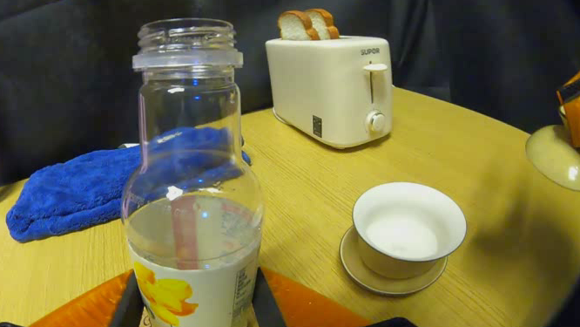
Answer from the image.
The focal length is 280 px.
Input: Which is nearer in depth, point (129, 213) or point (290, 146)?
Output: Point (129, 213)
Input: Depth reading at point (163, 123) in centimetres? No need to be exact.
Output: Approximately 8 cm
Input: nearer the camera? point (10, 10) or point (122, 310)
Output: Point (122, 310)
Input: Quick check: how far is point (129, 213) from point (163, 123) in centimetres? No need to be exact.
Output: Approximately 4 cm
Input: Which is closer: point (151, 119), point (336, 278)?
Output: Point (151, 119)
Input: Distance of point (122, 310) relative to point (151, 119) in centimetres? No need to be exact.
Output: Approximately 9 cm
Input: From point (290, 146), how far is point (336, 278) in centimetres? No need to be exact.
Output: Approximately 25 cm
